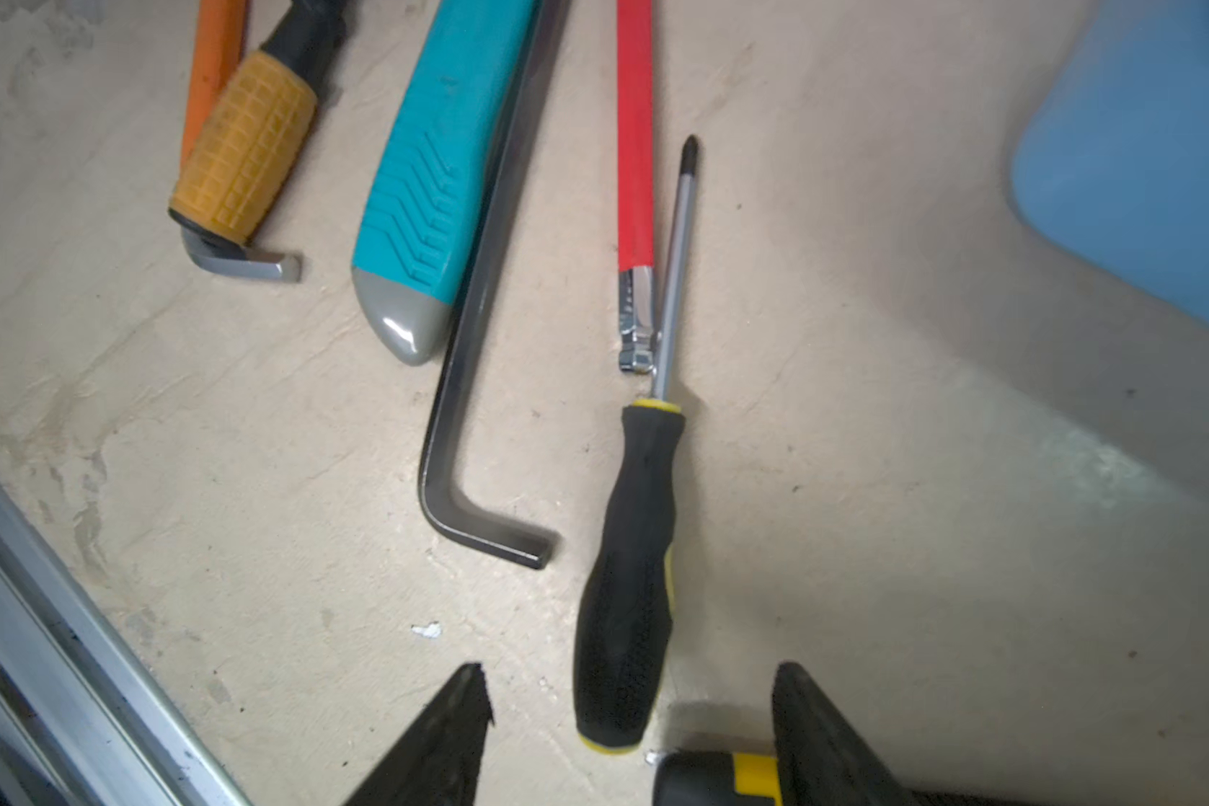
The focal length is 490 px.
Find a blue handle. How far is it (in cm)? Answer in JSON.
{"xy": [418, 224], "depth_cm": 14.1}
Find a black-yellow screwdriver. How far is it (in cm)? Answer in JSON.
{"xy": [625, 603], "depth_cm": 11.9}
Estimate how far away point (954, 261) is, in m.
0.13
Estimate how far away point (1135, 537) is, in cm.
12.4
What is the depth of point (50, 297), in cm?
17.9
